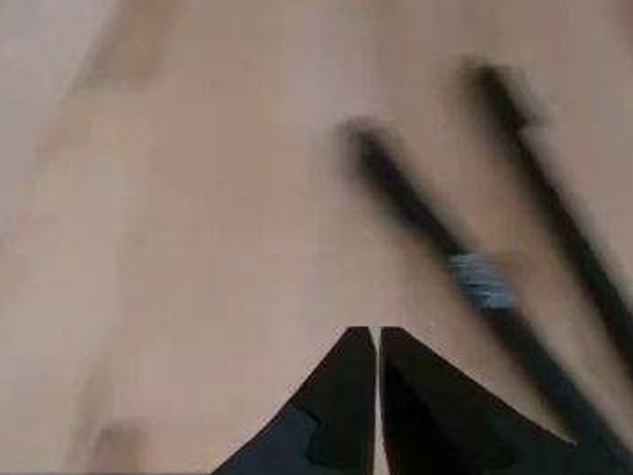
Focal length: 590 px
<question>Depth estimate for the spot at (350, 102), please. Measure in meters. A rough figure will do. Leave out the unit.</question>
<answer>0.21</answer>
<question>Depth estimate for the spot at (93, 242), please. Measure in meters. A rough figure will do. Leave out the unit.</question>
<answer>0.18</answer>
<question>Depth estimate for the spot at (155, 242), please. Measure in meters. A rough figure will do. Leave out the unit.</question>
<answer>0.18</answer>
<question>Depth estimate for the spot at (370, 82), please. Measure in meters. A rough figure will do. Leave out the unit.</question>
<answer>0.22</answer>
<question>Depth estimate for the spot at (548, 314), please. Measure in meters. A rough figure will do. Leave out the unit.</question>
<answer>0.16</answer>
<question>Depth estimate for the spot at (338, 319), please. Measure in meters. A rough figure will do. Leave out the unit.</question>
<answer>0.17</answer>
